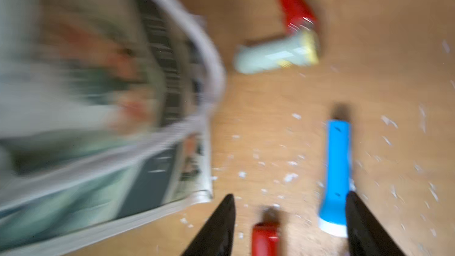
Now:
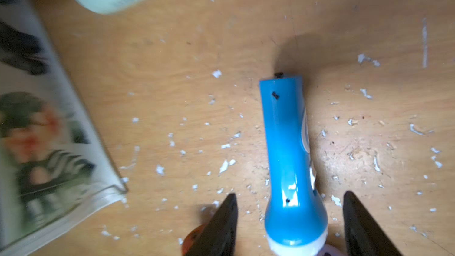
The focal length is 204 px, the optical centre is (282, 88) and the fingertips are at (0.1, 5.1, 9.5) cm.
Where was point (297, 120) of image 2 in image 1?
[347, 147]
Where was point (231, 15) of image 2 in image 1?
[311, 85]
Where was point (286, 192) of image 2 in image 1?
[337, 189]
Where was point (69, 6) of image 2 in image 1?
[226, 68]
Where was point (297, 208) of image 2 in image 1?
[342, 201]
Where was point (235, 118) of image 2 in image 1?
[303, 145]
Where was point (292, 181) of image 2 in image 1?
[340, 183]
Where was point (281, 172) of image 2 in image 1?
[334, 177]
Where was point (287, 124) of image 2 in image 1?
[342, 148]
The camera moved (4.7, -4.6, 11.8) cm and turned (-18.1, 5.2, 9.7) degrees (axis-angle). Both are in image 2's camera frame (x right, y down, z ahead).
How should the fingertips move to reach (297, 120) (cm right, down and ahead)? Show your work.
In image 1: (347, 147)
Lens distortion: small, but non-square pixels can throw off triangulation
Estimated depth ≈ 13.4 cm
Right of the camera ≈ 1.0 cm
Down from the camera ≈ 1.9 cm
From the fingertips = (right, down, depth) − fingertips = (1.0, 1.9, 13.4) − (0.1, 5.1, 9.5) = (0.9, -3.2, 3.9) cm
Would closing now pinch that exact spot? no
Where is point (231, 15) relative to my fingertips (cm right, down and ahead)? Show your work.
In image 1: (311, 85)
Lens distortion: small
With the camera's turn undone = (311, 85) rotated by (18.1, -5.2, -9.7) degrees = (287, 15)
Parallax in x = 287 − 231 = 56 px
Pixels from centre = 287 − 282 = 5 px
Depth = (focal length × move right − pixels from centre × move ahead) ÷ parallax = (204 × 4.7 − 5 × 11.8) ÷ 56 = (958.8 − 59) ÷ 56 = 899.8 ÷ 56 = 16.1 cm
Right of the camera ≈ -4.0 cm
Down from the camera ≈ -5.4 cm
From the fingertips = (right, down, depth) − fingertips = (-4.0, -5.4, 16.1) − (0.1, 5.1, 9.5) = (-4.1, -10.5, 6.6) cm
Would closing now pinch that exact spot? no
